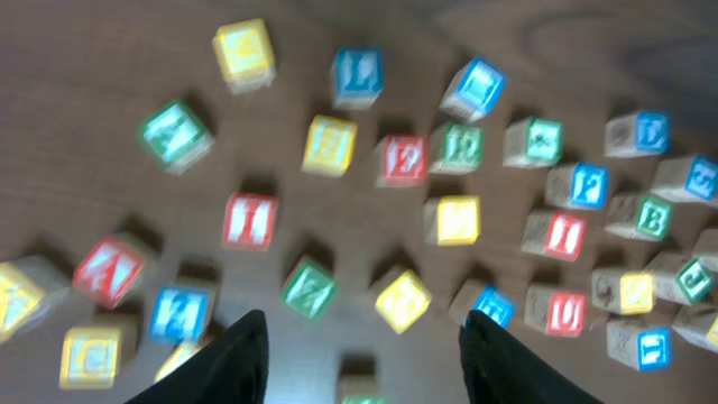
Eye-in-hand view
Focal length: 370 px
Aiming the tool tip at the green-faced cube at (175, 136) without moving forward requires 4.6 inches to the left and 0.3 inches up.
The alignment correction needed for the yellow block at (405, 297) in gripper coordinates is 1.2 inches to the right and 4.0 inches down.
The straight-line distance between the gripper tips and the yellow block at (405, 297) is 6.6 inches.
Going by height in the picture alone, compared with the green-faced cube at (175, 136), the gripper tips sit lower.
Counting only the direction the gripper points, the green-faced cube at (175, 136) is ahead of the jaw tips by 6.0 inches.
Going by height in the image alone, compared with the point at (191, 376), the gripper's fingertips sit higher.
